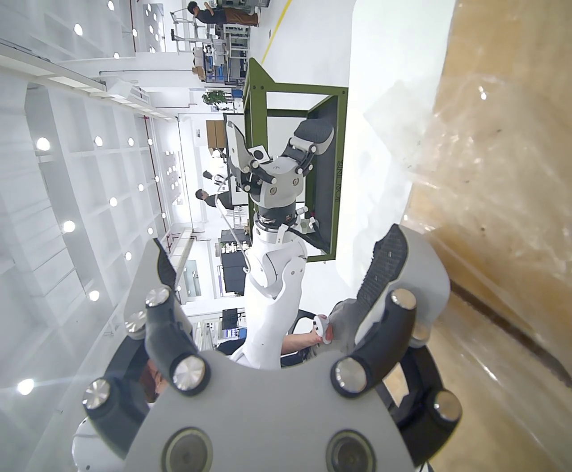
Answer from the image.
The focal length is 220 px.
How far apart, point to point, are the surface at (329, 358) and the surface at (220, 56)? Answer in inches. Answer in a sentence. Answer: The segment joining the surface at (329, 358) and the surface at (220, 56) has a length of 230.2 inches.
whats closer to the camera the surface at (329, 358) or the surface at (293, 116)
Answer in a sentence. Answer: Between the surface at (329, 358) and the surface at (293, 116), the lens is nearest to the surface at (329, 358).
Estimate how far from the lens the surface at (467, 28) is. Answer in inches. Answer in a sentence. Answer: Along the camera's viewing axis, the surface at (467, 28) is 2.8 inches out.
